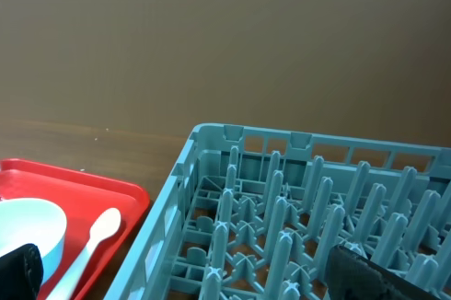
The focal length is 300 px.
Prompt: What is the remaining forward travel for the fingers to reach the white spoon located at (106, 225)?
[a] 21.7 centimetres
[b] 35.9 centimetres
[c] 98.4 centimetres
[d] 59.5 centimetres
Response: a

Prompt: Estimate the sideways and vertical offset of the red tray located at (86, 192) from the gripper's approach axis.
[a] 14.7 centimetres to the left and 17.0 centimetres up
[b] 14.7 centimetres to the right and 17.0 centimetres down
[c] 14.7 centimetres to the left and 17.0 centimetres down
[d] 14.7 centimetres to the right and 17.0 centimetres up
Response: c

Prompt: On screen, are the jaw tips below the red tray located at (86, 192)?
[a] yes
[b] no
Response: a

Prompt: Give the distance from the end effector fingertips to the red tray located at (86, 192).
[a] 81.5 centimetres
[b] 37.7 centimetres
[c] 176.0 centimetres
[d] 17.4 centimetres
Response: b

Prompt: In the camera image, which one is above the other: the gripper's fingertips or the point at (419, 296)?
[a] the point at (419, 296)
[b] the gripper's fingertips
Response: b

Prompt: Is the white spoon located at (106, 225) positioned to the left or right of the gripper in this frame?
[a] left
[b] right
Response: a

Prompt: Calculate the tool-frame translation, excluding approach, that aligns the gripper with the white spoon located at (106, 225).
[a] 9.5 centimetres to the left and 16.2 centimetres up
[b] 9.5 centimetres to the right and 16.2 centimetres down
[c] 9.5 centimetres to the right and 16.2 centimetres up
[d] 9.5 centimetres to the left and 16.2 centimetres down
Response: d

